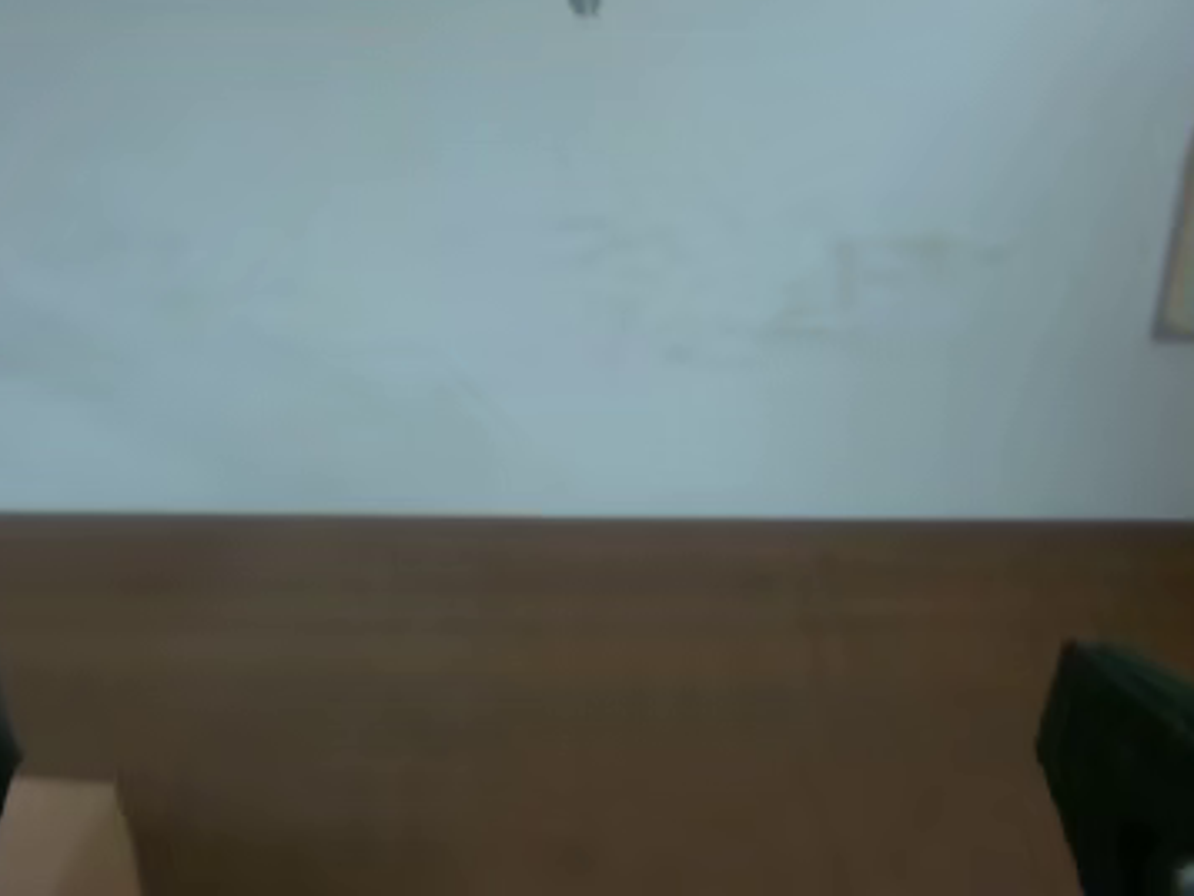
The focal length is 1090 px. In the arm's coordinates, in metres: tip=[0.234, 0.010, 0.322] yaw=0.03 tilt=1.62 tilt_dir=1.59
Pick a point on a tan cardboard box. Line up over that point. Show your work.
Tan cardboard box: pixel (61, 844)
Where the gripper would land: below the picture
Gap right in the picture ~ -0.167 m
Gap up in the picture ~ 0.194 m
Picture right, in the arm's axes = (cos(yaw), sin(yaw)) = (cos(0.03), sin(0.03)) = (1.000, 0.030)
Picture up, in the arm's axes = (-sin(yaw), cos(yaw)) = (-0.030, 1.000)
Move = gap right * picture right + gap up * picture up = -0.167 * (1.000, 0.030) + 0.194 * (-0.030, 1.000) = (-0.173, 0.189) m
New position = tip + move = (0.234, 0.010) + (-0.173, 0.189) = (0.061, 0.199) m
Distance to move = sqrt((-0.173)**2 + 0.189**2) = 0.256 m
Already lined up (within 0.02 m)? 0.256 >= 0.02, so no
